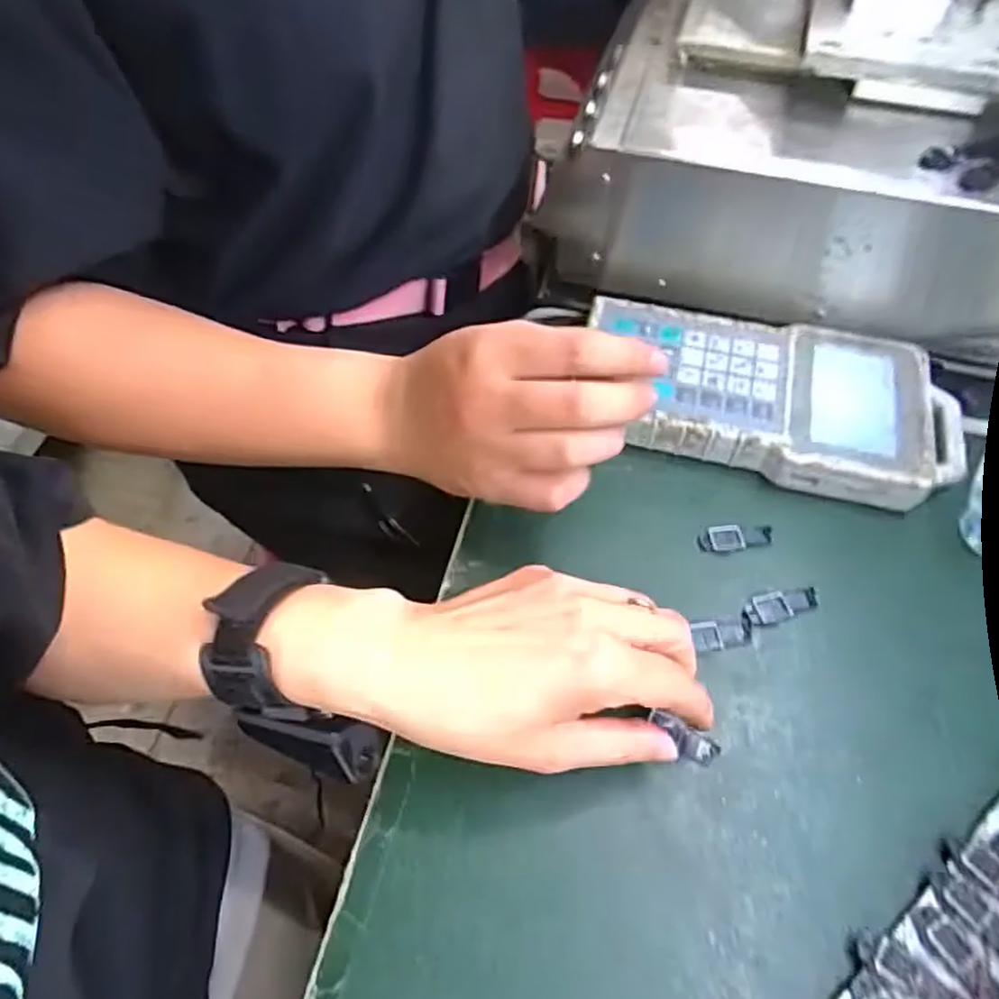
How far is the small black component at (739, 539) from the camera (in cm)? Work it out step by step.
Edges: (696, 539), (772, 539)
Physical size ≈ 4.1 cm
Size in the image = 772 - 696 = 76 px
Focal length ≈ 710 px
Distance = focal length · physical size / size in the image = 710 · 4.1 / 76 = 38.3 cm
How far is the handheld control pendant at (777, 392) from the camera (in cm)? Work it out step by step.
Edges: (595, 328), (944, 392)
Physical size ≈ 21.3 cm
Size in the image = √((944 - 595)² + (392 - 328)²) = 355 px
Distance = focal length · physical size / size in the image = 710 · 21.3 / 355 = 42.6 cm
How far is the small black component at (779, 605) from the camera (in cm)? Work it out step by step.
Edges: (741, 616), (817, 599)
Physical size ≈ 4.1 cm
Size in the image = √((817 - 741)² + (616 - 599)²) = 78 px
Distance = focal length · physical size / size in the image = 710 · 4.1 / 78 = 37.3 cm
